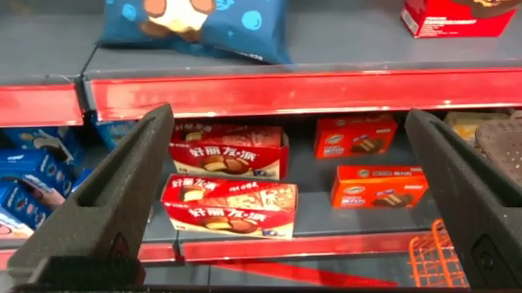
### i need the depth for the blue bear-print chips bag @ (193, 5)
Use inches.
Roughly 9.6 inches.

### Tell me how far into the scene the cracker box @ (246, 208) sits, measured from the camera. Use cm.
Somewhere near 50.7 centimetres.

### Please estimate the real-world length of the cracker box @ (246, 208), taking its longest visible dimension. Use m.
Roughly 0.226 metres.

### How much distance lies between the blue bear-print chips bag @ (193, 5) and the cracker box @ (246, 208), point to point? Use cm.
It's about 35.4 centimetres.

